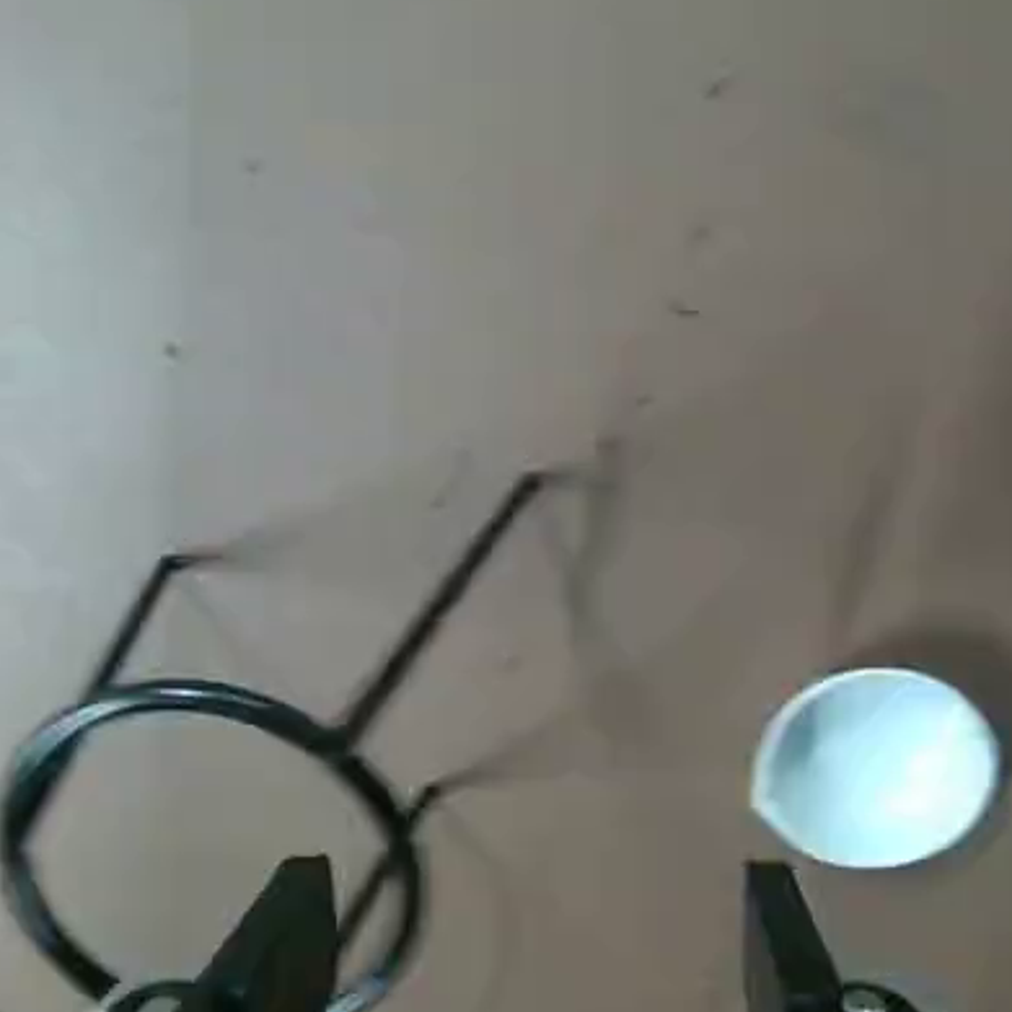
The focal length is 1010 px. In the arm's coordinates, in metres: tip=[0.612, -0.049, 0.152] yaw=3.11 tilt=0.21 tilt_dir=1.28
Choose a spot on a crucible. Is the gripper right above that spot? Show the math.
Crucible: at (878, 767)
Going straight down, the gripper lands at: (598, 570)
Error right in the picture ≈ 0.085 m
Error up in the picture ≈ -0.059 m
Picture right, in the arm's axes = (cos(yaw), sin(yaw)) = (cos(3.11), sin(3.11)) = (-1.000, 0.032)
Picture up, in the arm's axes = (-sin(yaw), cos(yaw)) = (-0.032, -1.000)
Move = error right · picture right + error up · picture up = 0.085 · (-1.000, 0.032) + (-0.059) · (-0.032, -1.000) = (-0.083, 0.062) m
Goal = tip + move = (0.612, -0.049) + (-0.083, 0.062) = (0.529, 0.013) m
Distance to move = √((-0.083)² + 0.062²) = 0.104 m
Lined up (within 0.02 m)? 0.104 ≥ 0.02, so no
